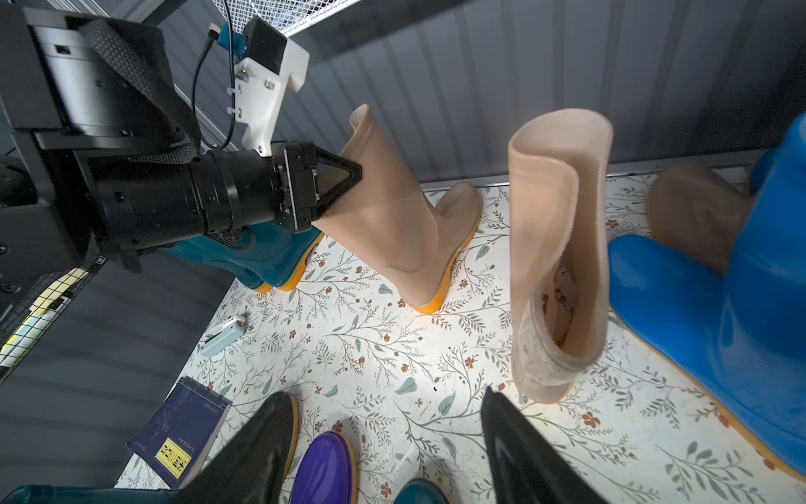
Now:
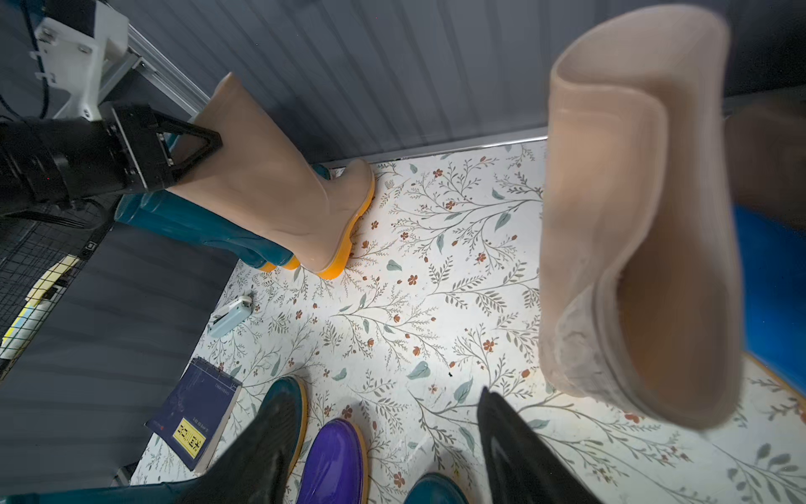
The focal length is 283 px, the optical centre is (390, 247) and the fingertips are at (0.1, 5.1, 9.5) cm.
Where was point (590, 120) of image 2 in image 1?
[535, 179]
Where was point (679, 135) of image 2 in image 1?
[586, 193]
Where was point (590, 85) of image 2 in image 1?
[533, 156]
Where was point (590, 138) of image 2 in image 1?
[537, 191]
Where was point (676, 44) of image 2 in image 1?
[586, 132]
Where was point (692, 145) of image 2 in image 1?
[592, 199]
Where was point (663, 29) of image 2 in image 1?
[578, 122]
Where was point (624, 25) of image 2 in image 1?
[554, 118]
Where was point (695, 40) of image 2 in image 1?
[597, 131]
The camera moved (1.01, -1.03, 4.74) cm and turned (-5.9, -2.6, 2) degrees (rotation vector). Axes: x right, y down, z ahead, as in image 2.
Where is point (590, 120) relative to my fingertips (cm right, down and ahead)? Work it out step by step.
Same point in image 1: (535, 179)
Lens distortion: small
Corrected for the turn = (535, 179) rotated by (5.9, 2.6, -2) degrees = (554, 139)
Parallax in x = 554 - 590 = -36 px
Pixels from centre = 554 - 390 = 164 px
Depth = (focal length · move right - pixels from centre · move ahead) / parallax = (283 · 1.01 - 164 · 4.74) / (-36) = (285.83 - 777.36) / (-36) = -491.53 / (-36) = 13.7 cm
Right of the camera ≈ 9.7 cm
Down from the camera ≈ -5.7 cm
Offset = (right, down, depth) - fingertips = (9.7, -5.7, 13.7) - (0.1, 5.1, 9.5) = (9.6, -10.8, 4.2) cm
Between the fingers? no
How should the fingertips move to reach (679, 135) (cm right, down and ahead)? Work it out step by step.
Same point in image 1: (586, 193)
Lens distortion: small
Corrected for the turn = (586, 193) rotated by (5.9, 2.6, -2) degrees = (609, 152)
Parallax in x = 609 - 679 = -70 px
Pixels from centre = 609 - 390 = 219 px
Depth = (focal length · move right - pixels from centre · move ahead) / parallax = (283 · 1.01 - 219 · 4.74) / (-70) = (285.83 - 1038.06) / (-70) = -752.23 / (-70) = 10.7 cm
Right of the camera ≈ 11.0 cm
Down from the camera ≈ -4.0 cm
Offset = (right, down, depth) - fingertips = (11.0, -4.0, 10.7) - (0.1, 5.1, 9.5) = (10.9, -9.1, 1.2) cm
Between the fingers? no
